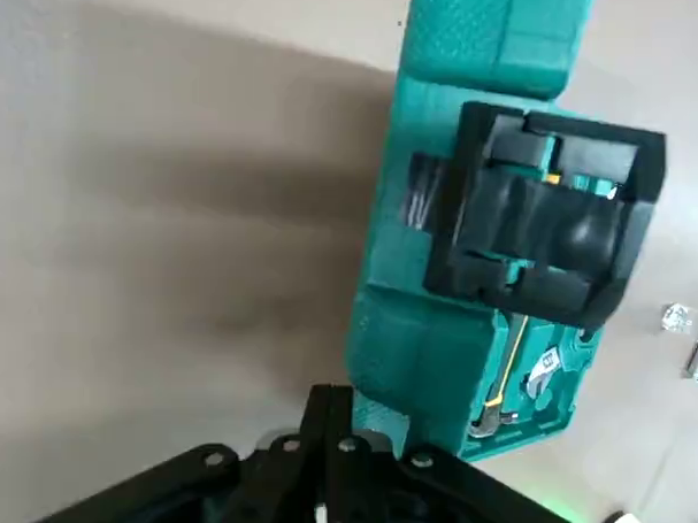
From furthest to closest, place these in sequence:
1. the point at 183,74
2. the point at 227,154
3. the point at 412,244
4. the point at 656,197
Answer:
the point at 227,154 → the point at 183,74 → the point at 412,244 → the point at 656,197

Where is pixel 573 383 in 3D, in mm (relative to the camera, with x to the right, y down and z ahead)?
(249, 135, 486)

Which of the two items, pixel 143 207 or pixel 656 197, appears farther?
pixel 143 207

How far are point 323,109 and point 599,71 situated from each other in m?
0.287

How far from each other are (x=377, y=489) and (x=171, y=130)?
0.225 metres

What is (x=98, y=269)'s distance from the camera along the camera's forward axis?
0.253 meters

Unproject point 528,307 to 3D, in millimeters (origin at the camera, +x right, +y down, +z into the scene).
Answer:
(41, 11, 101)

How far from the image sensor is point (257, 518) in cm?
7.7

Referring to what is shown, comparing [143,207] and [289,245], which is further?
[289,245]

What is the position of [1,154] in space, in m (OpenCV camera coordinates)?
(-0.168, -0.052, 0.217)

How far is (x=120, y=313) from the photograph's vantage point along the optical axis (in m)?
0.266

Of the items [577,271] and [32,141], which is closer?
[577,271]

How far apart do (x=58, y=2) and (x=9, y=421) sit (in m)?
0.225

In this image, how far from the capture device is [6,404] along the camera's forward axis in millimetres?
252

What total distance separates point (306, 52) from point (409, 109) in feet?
0.606

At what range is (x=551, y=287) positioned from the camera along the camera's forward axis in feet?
0.322

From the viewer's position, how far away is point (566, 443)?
61.7 cm

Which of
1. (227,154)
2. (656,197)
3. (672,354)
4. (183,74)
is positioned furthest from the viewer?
(672,354)

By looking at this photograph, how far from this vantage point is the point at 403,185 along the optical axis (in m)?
0.115

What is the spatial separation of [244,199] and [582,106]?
0.329m

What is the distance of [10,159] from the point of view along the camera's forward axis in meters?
0.219

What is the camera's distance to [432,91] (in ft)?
0.365

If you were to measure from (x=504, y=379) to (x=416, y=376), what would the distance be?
13.73 inches
